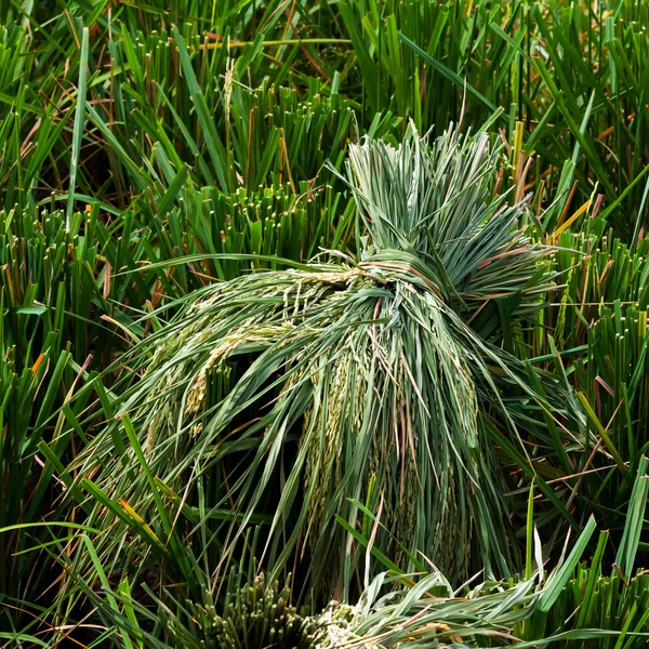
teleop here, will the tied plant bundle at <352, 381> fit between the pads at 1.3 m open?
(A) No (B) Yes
(B)
